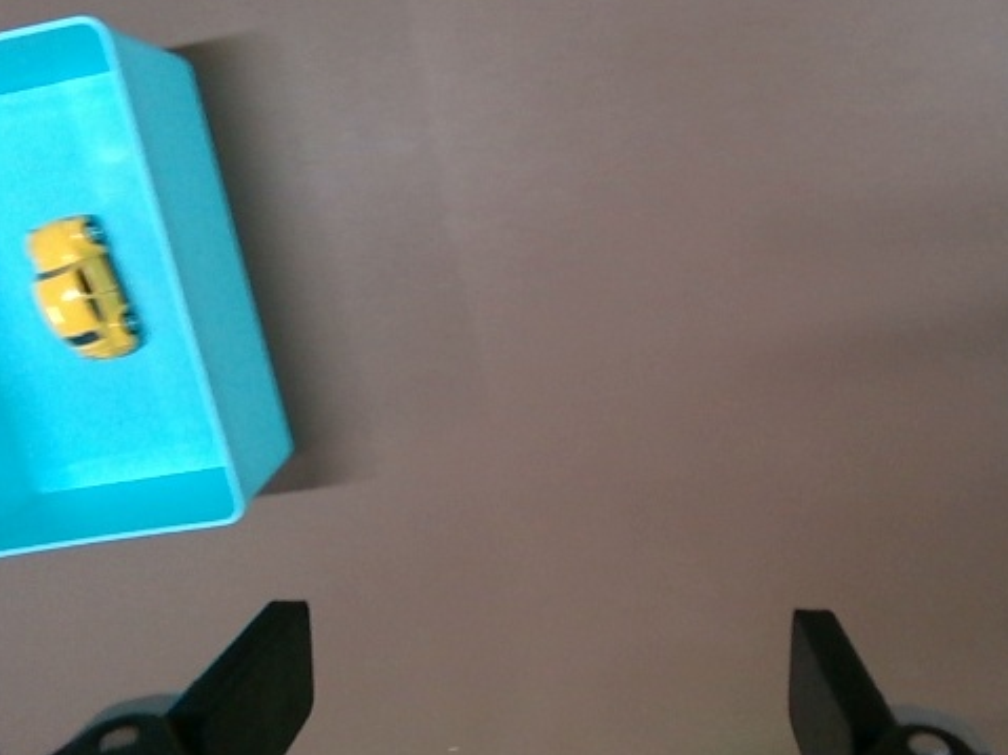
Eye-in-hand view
distance the teal bin at (57, 118) to the yellow beetle car at (81, 297): 0.131m
